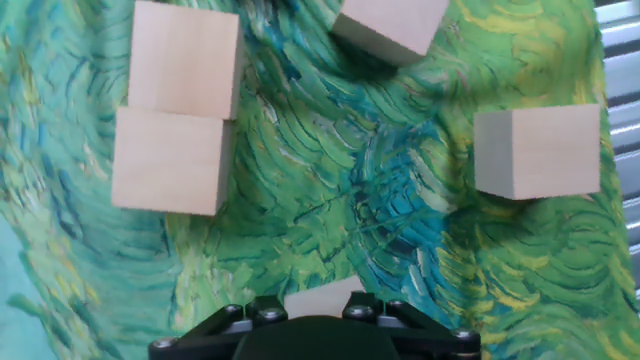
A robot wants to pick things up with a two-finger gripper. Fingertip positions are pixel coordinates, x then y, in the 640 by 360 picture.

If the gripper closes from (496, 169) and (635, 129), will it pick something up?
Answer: No

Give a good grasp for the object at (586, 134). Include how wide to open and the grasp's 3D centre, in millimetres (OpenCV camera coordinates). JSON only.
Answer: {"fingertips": [[488, 222], [557, 78]], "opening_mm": 81, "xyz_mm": [102, -13, 232]}

